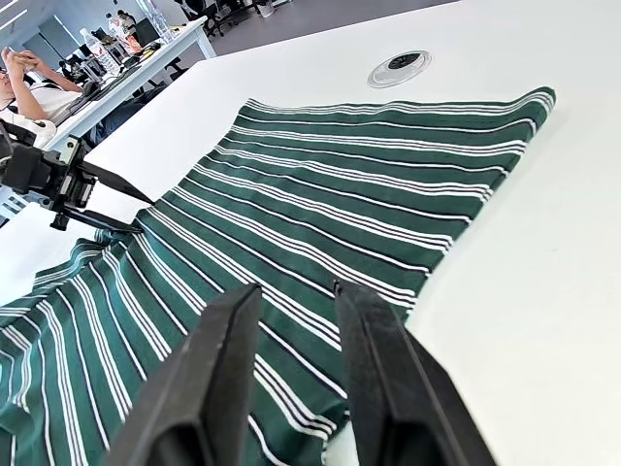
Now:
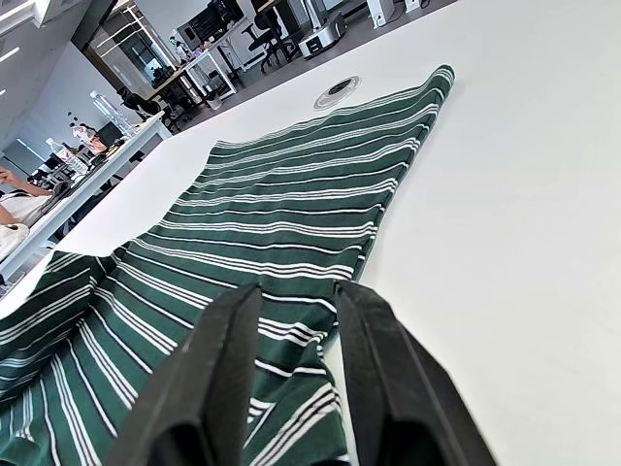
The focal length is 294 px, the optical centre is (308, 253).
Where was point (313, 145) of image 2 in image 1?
[359, 142]
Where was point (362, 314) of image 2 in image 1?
on the gripper
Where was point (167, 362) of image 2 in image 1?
on the gripper
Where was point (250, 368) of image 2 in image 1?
on the gripper
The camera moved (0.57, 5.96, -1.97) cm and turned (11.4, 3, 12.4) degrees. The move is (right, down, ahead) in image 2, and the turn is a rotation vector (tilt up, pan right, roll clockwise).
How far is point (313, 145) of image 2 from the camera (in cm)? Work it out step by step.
Same point in image 1: (359, 142)
Lens distortion: small
With the camera's turn undone = (359, 142) rotated by (-11.4, -3, -12.4) degrees = (324, 199)
Disparity in y = 199 - 145 = 54 px
Pixels from centre = 199 - 253 = -54 px
Depth = (focal length × move down - pixels from centre × move ahead) / disparity = (294 × 5.96 - (-54) × (-1.97)) / 54 = (1752.24 - 106.38) / 54 = 1645.86 / 54 = 30.5 cm
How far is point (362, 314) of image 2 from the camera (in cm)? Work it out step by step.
Same point in image 1: it moves with the camera, so can't triangulate
Depth ≈ 7.3 cm
